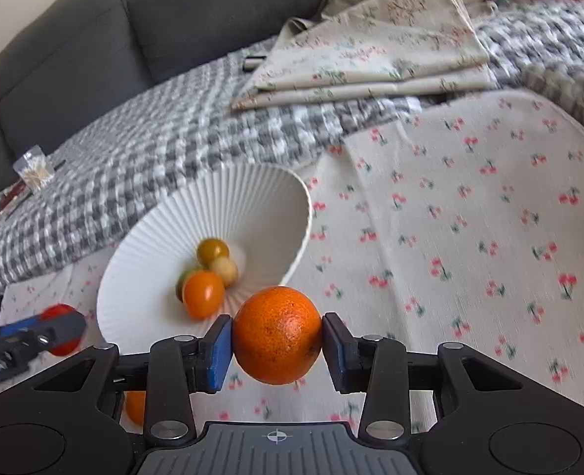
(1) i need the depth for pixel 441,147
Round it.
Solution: 0.31 m
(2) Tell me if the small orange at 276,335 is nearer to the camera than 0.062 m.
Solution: No
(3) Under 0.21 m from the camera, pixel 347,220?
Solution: No
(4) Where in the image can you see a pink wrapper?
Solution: No pink wrapper in view
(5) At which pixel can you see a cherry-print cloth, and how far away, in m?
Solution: 499,237, 0.23 m
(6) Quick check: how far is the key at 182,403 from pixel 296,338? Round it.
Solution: Not found
